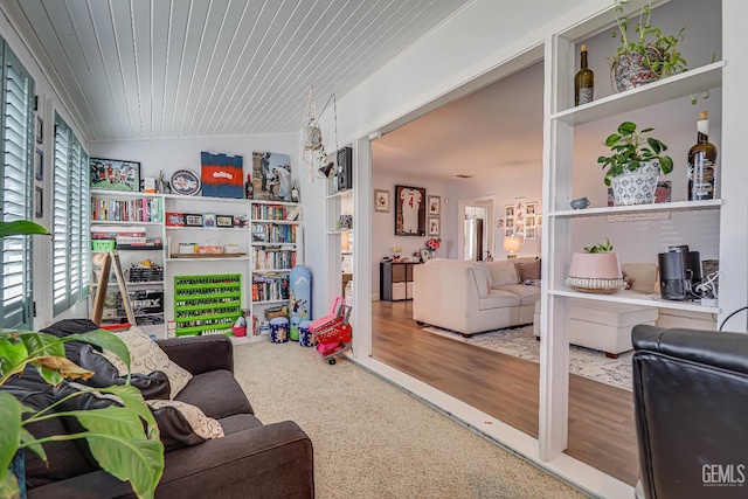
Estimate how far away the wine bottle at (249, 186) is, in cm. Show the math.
Endpoints: (249, 173), (249, 199)
Physical size ≈ 31.8 cm
Size in the image = 199 - 173 = 26 px
Focal length ≈ 370 px
Depth = focal length * physical size / size in the image = 370 * 31.8 / 26 = 452.5 cm
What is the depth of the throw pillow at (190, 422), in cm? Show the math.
Endpoints: (147, 401), (224, 436)
Physical size ≈ 24.9 cm
Size in the image = sqrt((224 - 147)^2 + (436 - 401)^2) = 85 px
Depth = focal length * physical size / size in the image = 370 * 24.9 / 85 = 108.4 cm
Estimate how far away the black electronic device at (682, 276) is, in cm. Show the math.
Endpoints: (680, 245), (680, 300)
Physical size ≈ 21.9 cm
Size in the image = 300 - 245 = 55 px
Depth = focal length * physical size / size in the image = 370 * 21.9 / 55 = 147.3 cm
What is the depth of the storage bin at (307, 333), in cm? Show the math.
Endpoints: (304, 320), (308, 346)
Physical size ≈ 29.8 cm
Size in the image = sqrt((308 - 304)^2 + (346 - 320)^2) = 26 px
Depth = focal length * physical size / size in the image = 370 * 29.8 / 26 = 424.1 cm
